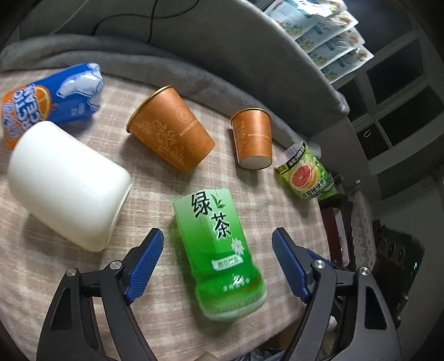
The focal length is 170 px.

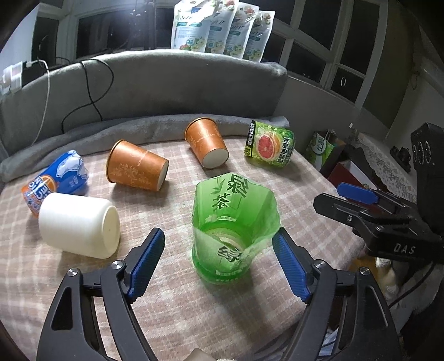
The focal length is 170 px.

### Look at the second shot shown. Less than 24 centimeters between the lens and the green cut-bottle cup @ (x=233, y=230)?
yes

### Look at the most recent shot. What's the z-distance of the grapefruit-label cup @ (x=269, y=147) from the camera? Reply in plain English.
Its depth is about 30.8 centimeters.

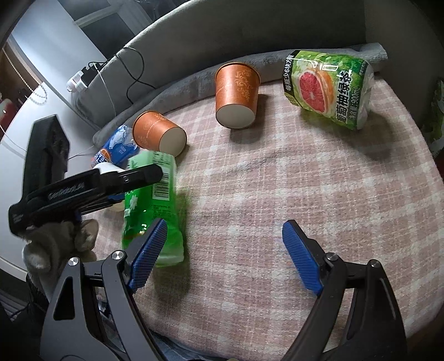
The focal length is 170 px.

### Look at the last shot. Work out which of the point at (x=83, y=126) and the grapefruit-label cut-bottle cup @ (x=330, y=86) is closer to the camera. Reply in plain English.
It looks like the grapefruit-label cut-bottle cup @ (x=330, y=86) is nearer.

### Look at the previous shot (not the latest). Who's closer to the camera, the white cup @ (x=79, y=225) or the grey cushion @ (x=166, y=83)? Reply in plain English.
The white cup is in front.

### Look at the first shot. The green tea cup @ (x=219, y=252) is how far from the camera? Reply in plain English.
About 12.5 centimeters from the camera.

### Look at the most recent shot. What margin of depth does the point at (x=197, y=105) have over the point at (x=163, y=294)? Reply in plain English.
Roughly 16.3 centimeters farther from the camera.

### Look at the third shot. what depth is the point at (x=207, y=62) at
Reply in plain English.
It's about 28.1 centimeters away.

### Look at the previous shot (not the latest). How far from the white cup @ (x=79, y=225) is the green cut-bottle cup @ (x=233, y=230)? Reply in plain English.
It comes to 15.4 centimeters.

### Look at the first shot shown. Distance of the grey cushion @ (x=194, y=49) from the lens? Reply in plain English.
Approximately 21.1 centimeters.

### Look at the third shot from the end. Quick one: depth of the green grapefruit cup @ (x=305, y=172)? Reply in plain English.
27.4 centimeters, roughly.

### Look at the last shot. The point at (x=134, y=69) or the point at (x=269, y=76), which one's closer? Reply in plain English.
Going with the point at (x=269, y=76).

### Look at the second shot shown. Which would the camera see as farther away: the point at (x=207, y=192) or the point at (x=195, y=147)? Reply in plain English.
The point at (x=195, y=147), I'd say.

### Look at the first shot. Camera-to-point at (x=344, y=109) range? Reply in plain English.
About 32.8 centimeters.

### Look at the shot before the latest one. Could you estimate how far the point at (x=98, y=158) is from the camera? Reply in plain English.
About 27.6 centimeters from the camera.

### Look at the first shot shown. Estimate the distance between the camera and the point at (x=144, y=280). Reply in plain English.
7.6 centimeters or so.

